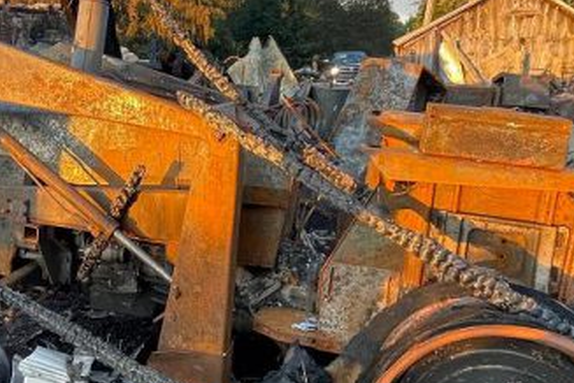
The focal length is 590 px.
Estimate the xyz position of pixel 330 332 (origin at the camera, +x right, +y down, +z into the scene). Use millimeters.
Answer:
(190, 646, 2768)

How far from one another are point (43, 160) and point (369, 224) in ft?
5.53

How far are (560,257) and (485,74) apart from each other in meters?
17.2

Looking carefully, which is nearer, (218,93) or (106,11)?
(106,11)

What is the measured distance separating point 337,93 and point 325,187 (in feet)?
28.8

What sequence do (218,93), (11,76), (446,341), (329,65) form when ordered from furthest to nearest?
1. (329,65)
2. (218,93)
3. (11,76)
4. (446,341)

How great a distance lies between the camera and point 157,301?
3.49 m

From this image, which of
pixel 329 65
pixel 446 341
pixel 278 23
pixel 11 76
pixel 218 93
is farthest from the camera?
pixel 278 23

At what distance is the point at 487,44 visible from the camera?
61.6 feet

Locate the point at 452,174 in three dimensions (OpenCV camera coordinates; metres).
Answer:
(0.66, -0.07, 2.47)

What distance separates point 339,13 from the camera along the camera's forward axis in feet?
112

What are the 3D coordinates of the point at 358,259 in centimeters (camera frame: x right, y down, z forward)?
(31, 30, 268)

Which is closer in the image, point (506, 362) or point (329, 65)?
point (506, 362)

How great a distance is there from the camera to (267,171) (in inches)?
120

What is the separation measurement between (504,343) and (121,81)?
2192 mm

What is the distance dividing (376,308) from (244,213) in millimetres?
835

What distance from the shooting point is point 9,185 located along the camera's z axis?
302 centimetres

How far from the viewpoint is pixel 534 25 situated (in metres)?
18.3

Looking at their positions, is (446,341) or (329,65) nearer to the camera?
(446,341)

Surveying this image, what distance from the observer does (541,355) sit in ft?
7.55

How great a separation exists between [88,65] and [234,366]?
187 centimetres

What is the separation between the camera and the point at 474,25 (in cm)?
1863

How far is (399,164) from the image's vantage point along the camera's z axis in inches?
98.2
